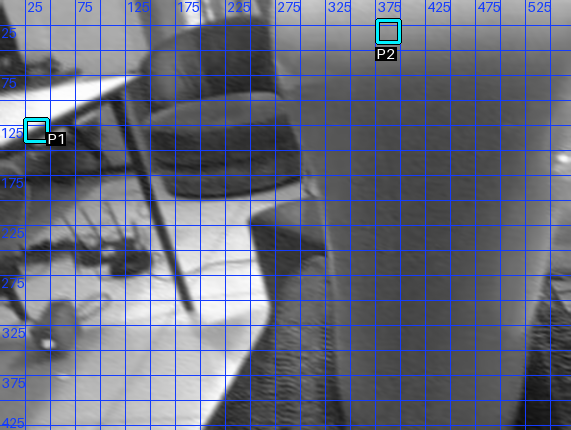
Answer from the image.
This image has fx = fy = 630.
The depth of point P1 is 115 centimeters.
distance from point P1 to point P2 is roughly 119 centimeters
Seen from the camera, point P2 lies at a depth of 6 centimeters.
